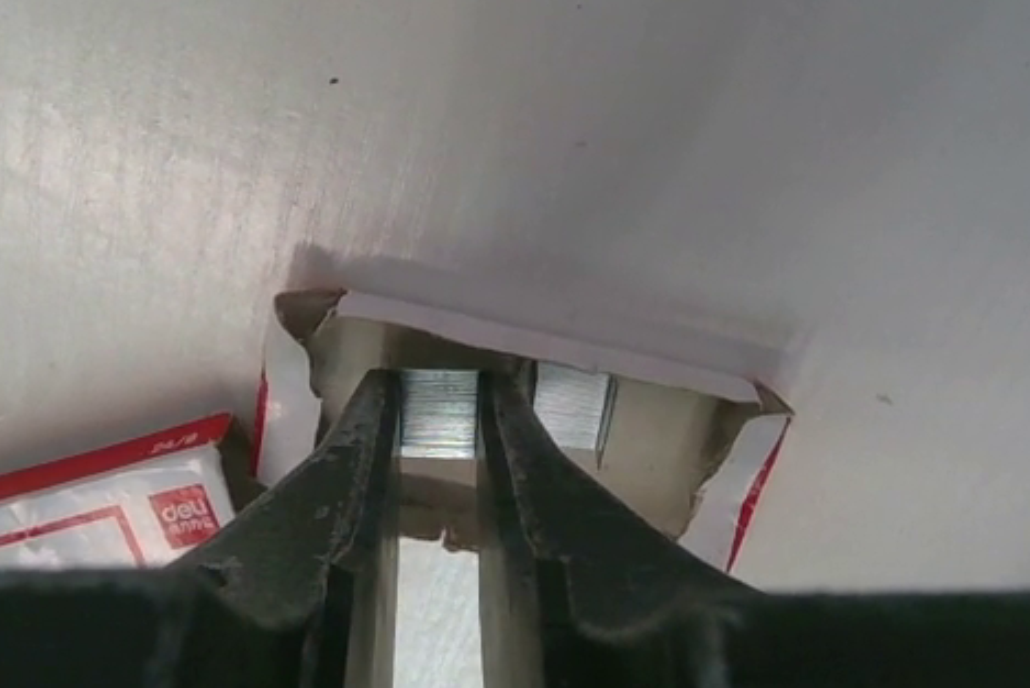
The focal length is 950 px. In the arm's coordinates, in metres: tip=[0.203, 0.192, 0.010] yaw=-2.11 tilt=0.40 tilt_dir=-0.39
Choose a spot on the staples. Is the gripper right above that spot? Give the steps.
Staples: at (438, 416)
Where the gripper would land: (440, 388)
Error right in the image ≈ 0.000 m
Error up in the image ≈ -0.002 m
Image right, in the arm's axes = (cos(yaw), sin(yaw)) = (cos(-2.11), sin(-2.11)) = (-0.513, -0.858)
Image up, in the arm's axes = (-sin(yaw), cos(yaw)) = (0.858, -0.513)
Move = error right * image right + error up * image up = 0.000 * (-0.513, -0.858) + (-0.002) * (0.858, -0.513) = (-0.002, 0.001) m
Target = tip + move = (0.203, 0.192) + (-0.002, 0.001) = (0.201, 0.193) m
Distance to move = sqrt((-0.002)^2 + 0.001^2) = 0.002 m
Lined up (within 0.02 m)? 0.002 < 0.02, so yes
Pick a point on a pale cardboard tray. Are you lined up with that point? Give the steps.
Pale cardboard tray: at (659, 458)
Where the gripper would land: (440, 388)
Error right in the image ≈ 0.035 m
Error up in the image ≈ -0.010 m
Image right, in the arm's axes = (cos(yaw), sin(yaw)) = (cos(-2.11), sin(-2.11)) = (-0.513, -0.858)
Image up, in the arm's axes = (-sin(yaw), cos(yaw)) = (0.858, -0.513)
Move = error right * image right + error up * image up = 0.035 * (-0.513, -0.858) + (-0.010) * (0.858, -0.513) = (-0.027, -0.025) m
Target = tip + move = (0.203, 0.192) + (-0.027, -0.025) = (0.176, 0.167) m
Distance to move = sqrt((-0.027)^2 + (-0.025)^2) = 0.037 m
Lined up (within 0.02 m)? 0.037 >= 0.02, so no
